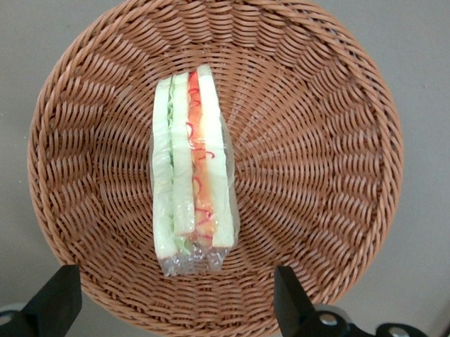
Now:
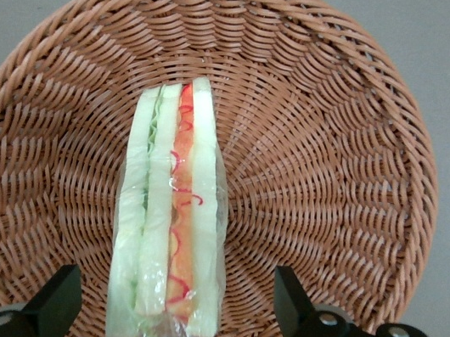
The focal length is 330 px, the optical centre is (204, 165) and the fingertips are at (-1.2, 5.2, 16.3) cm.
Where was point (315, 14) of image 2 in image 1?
[286, 4]
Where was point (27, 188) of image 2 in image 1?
[75, 171]
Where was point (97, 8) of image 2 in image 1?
[118, 20]
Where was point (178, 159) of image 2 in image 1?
[192, 127]
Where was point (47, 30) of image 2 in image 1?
[82, 42]
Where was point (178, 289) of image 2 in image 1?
[203, 215]
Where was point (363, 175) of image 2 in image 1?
[344, 129]
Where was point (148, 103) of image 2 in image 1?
[163, 90]
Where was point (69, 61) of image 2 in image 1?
[99, 65]
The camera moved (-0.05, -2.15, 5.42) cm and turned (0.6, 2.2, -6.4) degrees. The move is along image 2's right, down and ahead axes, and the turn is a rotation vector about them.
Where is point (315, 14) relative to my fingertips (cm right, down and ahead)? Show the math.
Same point in image 1: (286, 4)
Lens distortion: small
Without the rotation = (286, 4) rotated by (-0.6, -2.2, 6.4) degrees = (289, 19)
Shift in x = 289 − 315 = -26 px
Pixels from centre = 289 − 204 = 85 px
Depth = (focal length × move right − pixels from centre × move ahead) / shift = (330 × (-0.05) − 85 × 5.42) / (-26) = (-16.5 − 460.7) / (-26) = -477.2 / (-26) = 18.4 cm
Right of the camera = (x − centre x) × depth / focal length = (315 − 204) × 18.4 / 330 = 6.2 cm
Down from the camera = (y − centre y) × depth / focal length = (14 − 165) × 18.4 / 330 = -8.4 cm
From the fingertips = (right, down, depth) − fingertips = (6.2, -8.4, 18.4) − (-1.2, 5.2, 16.3) = (7.4, -13.6, 2.1) cm
Would the fingertips close on that exact spot? no
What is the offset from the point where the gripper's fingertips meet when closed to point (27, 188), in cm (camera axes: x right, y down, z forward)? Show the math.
Same point in image 1: (75, 171)
Lens distortion: small
Without the rotation = (75, 171) rotated by (-0.6, -2.2, 6.4) degrees = (60, 159)
Shift in x = 60 − 27 = 33 px
Pixels from centre = 60 − 204 = -144 px
Depth = (focal length × move right − pixels from centre × move ahead) / shift = (330 × (-0.05) − (-144) × 5.42) / 33 = (-16.5 − (-780.48)) / 33 = 763.98 / 33 = 23.2 cm
Right of the camera = (x − centre x) × depth / focal length = (27 − 204) × 23.2 / 330 = -12.4 cm
Down from the camera = (y − centre y) × depth / focal length = (188 − 165) × 23.2 / 330 = 1.6 cm
From the fingertips = (right, down, depth) − fingertips = (-12.4, 1.6, 23.2) − (-1.2, 5.2, 16.3) = (-11.2, -3.6, 6.9) cm
Would the fingertips close on that exact spot? no
